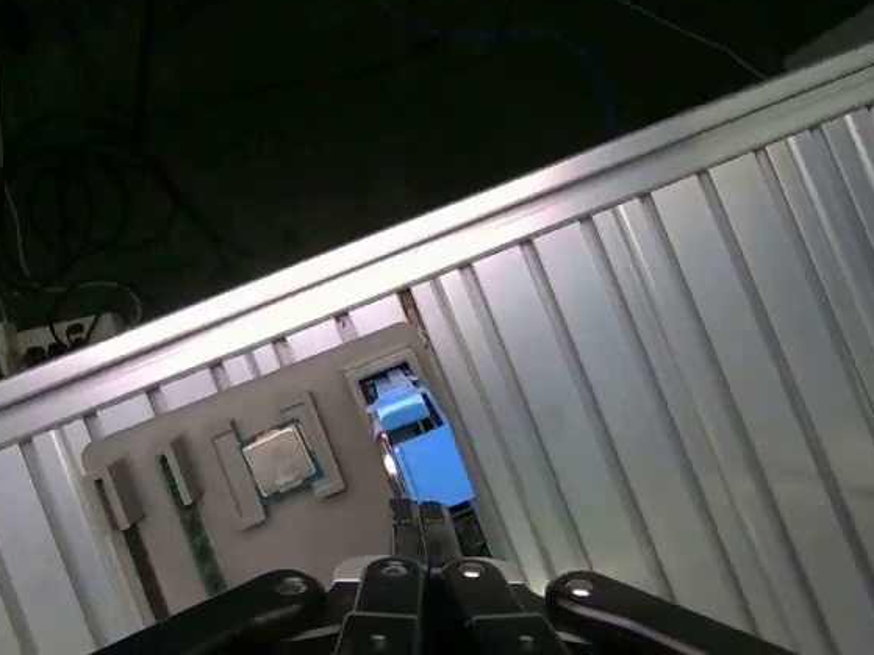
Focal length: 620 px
**width of the square silver processor chip, in mm?**
33 mm

